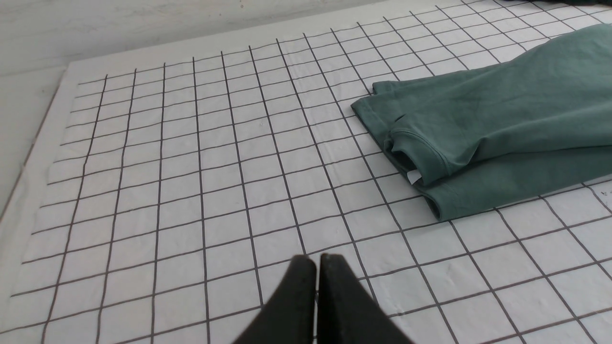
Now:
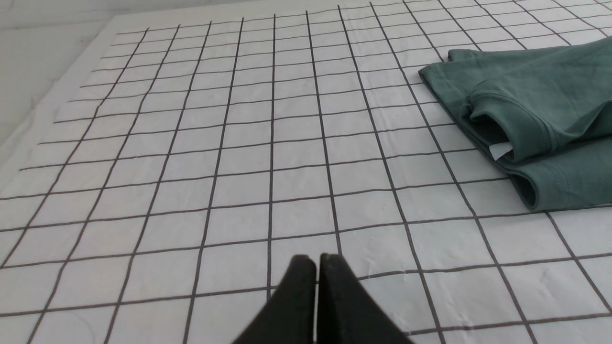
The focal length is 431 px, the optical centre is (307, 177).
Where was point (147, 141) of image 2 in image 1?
[137, 194]
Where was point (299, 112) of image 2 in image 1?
[260, 153]
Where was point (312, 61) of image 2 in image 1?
[263, 100]
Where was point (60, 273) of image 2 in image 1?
[99, 318]
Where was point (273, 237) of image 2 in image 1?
[259, 265]
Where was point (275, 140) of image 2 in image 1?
[245, 181]
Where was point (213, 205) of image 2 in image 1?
[206, 245]
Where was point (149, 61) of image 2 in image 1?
[118, 112]
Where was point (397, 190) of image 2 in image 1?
[344, 215]
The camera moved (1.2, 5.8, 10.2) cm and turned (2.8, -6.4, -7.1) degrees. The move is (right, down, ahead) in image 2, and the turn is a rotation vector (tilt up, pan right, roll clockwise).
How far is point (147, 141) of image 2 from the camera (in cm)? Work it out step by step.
Same point in image 1: (137, 194)
Lens distortion: small
Without the rotation = (137, 194) rotated by (-2.8, 6.4, 7.1) degrees = (188, 197)
Disparity in y = 197 - 141 = 56 px
Pixels from centre = 197 - 177 = 20 px
Depth = (focal length × move down - pixels from centre × move ahead) / disparity = (431 × 5.8 - 20 × 10.2) / 56 = (2499.8 - 204) / 56 = 2295.8 / 56 = 41.0 cm
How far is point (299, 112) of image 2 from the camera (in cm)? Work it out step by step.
Same point in image 1: (260, 153)
Lens distortion: small
Without the rotation = (260, 153) rotated by (-2.8, 6.4, 7.1) degrees = (310, 172)
Disparity in y = 172 - 112 = 60 px
Pixels from centre = 172 - 177 = -5 px
Depth = (focal length × move down - pixels from centre × move ahead) / disparity = (431 × 5.8 - (-5) × 10.2) / 60 = (2499.8 - (-51)) / 60 = 2550.8 / 60 = 42.5 cm
